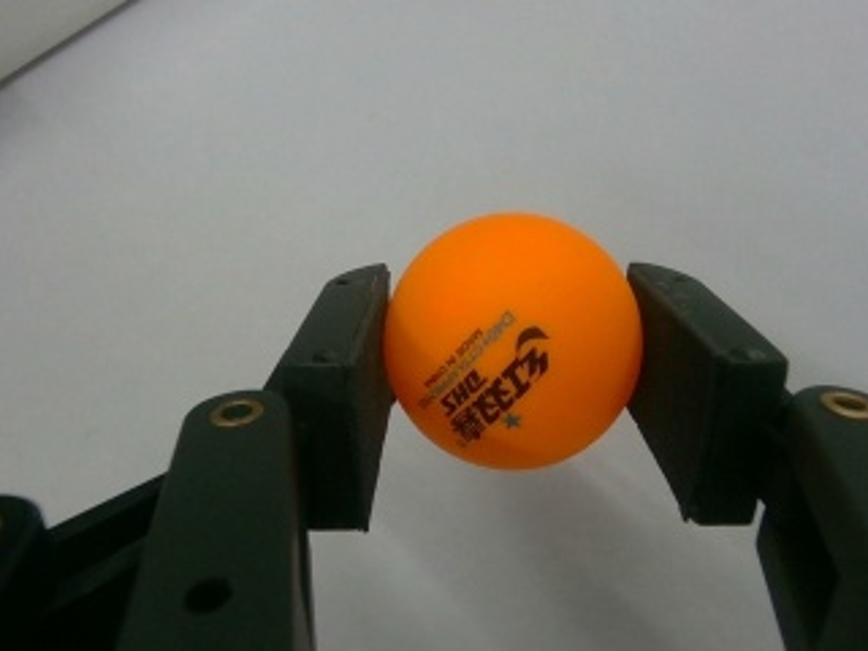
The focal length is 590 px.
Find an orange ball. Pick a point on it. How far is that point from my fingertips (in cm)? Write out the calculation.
Where the fingertips would meet: pixel (512, 359), depth ≈ 11.2 cm
Orange ball: pixel (511, 337), depth ≈ 7.9 cm
Ahead = object depth − fingertip depth = 7.9 − 11.2 = -3.3 cm
Right of the fingertips ≈ -0.3 cm
Down from the fingertips ≈ -0.5 cm
Straight-line distance = √(ahead² + right² + down²) = √((-3.3)² + (-0.3)² + (-0.5)²) = 3.4 cm
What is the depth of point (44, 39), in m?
0.29
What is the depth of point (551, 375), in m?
0.08
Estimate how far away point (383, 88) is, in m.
0.23
